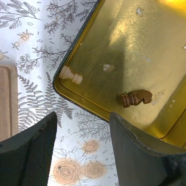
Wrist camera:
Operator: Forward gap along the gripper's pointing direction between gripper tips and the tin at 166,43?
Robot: 4.0 in forward.
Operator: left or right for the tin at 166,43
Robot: Right.
